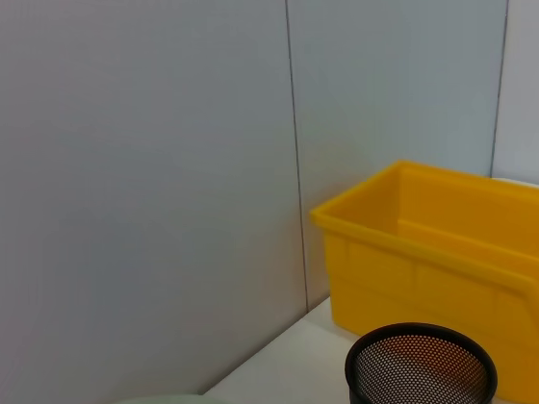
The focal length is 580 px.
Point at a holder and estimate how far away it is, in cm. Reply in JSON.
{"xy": [421, 391], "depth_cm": 38.5}
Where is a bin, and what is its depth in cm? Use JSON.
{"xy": [459, 276], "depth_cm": 41.0}
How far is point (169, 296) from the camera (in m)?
0.419
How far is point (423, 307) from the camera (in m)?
0.447
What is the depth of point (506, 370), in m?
0.424
